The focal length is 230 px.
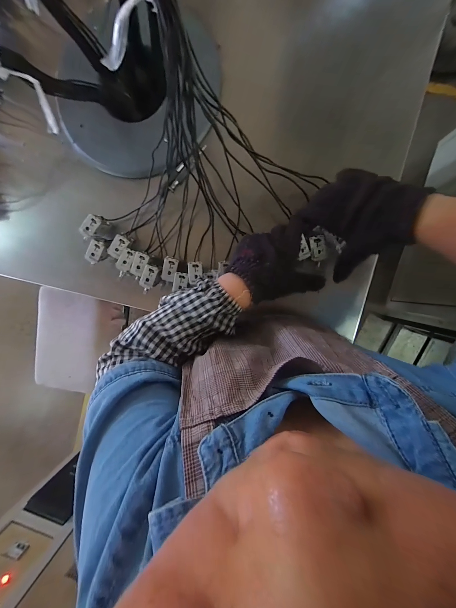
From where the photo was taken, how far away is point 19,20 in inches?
19.28

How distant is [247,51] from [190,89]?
0.435 m

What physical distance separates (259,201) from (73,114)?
0.377 metres

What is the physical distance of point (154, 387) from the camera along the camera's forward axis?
0.256 m

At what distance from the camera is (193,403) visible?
22.7 cm

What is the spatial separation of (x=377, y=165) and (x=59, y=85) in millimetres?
528

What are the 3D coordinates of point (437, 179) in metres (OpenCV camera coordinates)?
(0.918, -0.546, 1.021)

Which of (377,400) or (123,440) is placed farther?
(123,440)

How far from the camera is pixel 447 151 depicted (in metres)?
1.017

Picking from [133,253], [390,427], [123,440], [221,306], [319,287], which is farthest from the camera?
[133,253]

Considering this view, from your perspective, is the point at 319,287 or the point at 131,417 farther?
the point at 319,287

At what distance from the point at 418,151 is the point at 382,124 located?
116.1 cm

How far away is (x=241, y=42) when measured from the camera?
20.86 inches

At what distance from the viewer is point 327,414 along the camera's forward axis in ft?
0.620

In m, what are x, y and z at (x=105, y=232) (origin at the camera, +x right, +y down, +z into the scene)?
(-0.224, -0.130, 0.424)

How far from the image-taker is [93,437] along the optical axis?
8.96 inches

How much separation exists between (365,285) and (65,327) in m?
0.889

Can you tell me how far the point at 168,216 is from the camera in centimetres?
45.7

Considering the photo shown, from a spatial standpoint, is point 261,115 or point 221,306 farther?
point 261,115

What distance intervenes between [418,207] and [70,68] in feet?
1.963

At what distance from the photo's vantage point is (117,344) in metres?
0.287

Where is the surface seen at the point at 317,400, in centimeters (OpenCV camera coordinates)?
(7.6, 8.2, 19.6)

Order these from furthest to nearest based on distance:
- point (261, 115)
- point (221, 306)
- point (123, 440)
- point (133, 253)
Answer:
point (261, 115)
point (133, 253)
point (221, 306)
point (123, 440)
